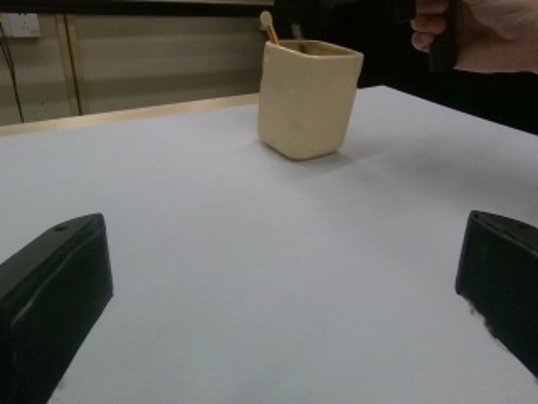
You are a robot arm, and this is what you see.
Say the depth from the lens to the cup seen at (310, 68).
approximately 34.0 centimeters
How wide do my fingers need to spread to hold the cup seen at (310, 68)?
approximately 9.8 centimeters
